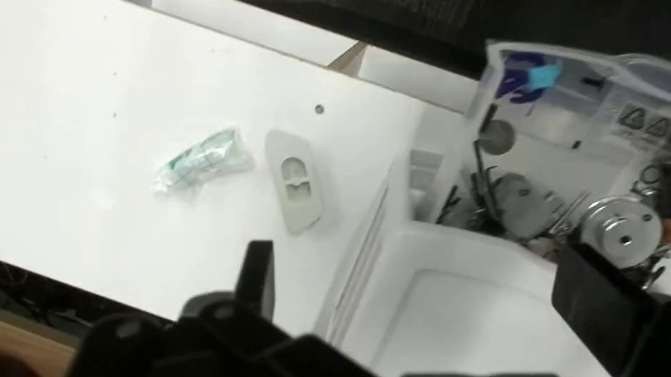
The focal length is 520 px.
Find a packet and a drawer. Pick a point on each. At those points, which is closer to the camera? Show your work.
Packet: at (206, 157), depth ≈ 45.0 cm
Drawer: at (548, 164), depth ≈ 30.3 cm
Compare the depths: 30.3 < 45.0
Closer: drawer
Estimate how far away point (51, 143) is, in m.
0.481
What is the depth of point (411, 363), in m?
0.312
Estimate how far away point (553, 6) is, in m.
1.056
